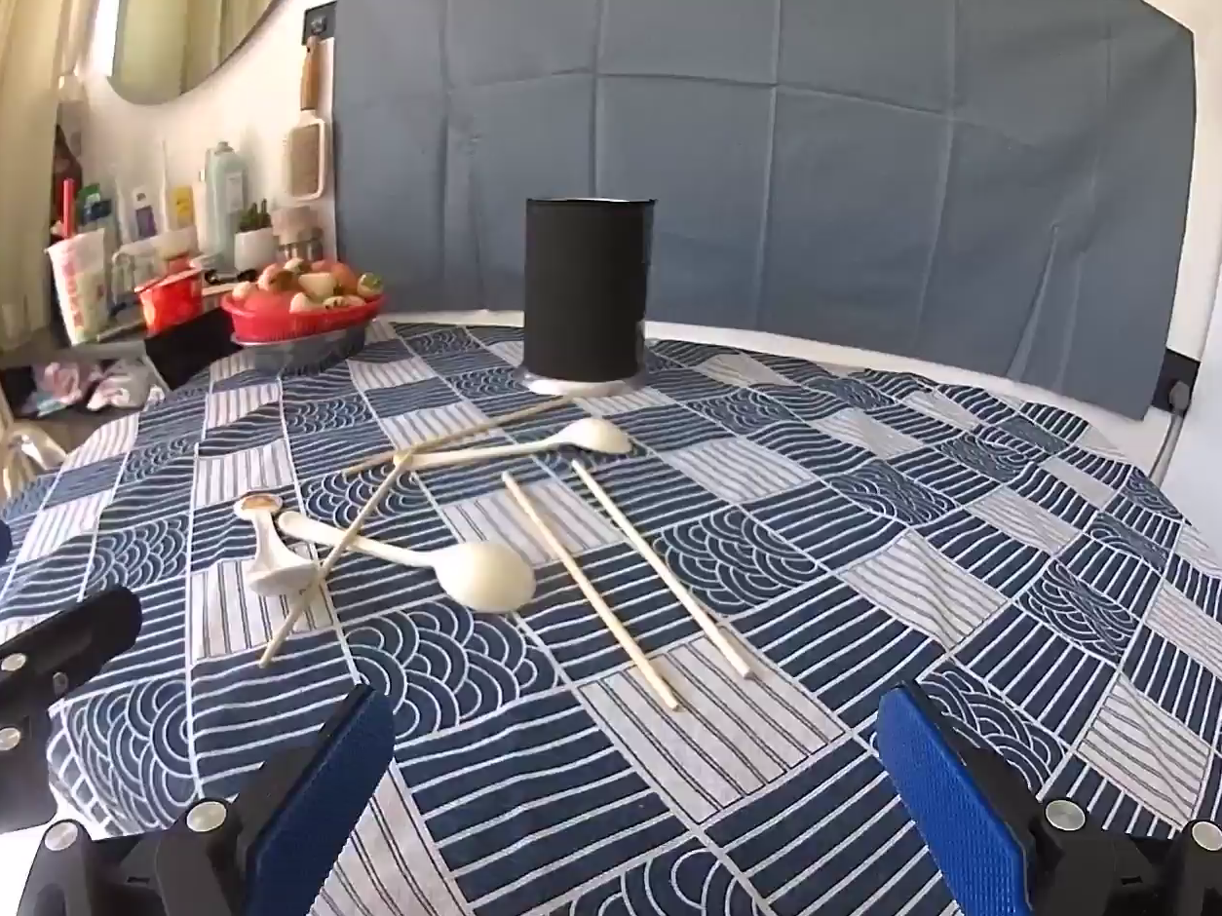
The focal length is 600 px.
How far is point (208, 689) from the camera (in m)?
0.19
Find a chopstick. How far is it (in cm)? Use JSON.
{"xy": [540, 526], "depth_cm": 30.2}
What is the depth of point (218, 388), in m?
0.49
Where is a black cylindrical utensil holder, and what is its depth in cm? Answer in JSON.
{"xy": [589, 248], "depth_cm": 42.0}
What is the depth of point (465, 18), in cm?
52.1
